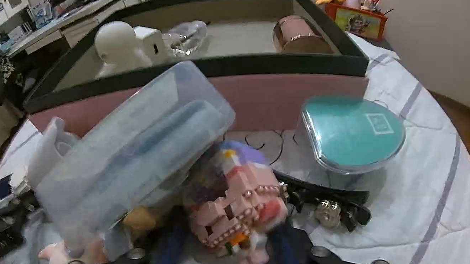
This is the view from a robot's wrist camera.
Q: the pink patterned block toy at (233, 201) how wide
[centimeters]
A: Looks like 4.7 cm.
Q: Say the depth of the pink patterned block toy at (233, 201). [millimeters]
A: 90 mm from the camera.
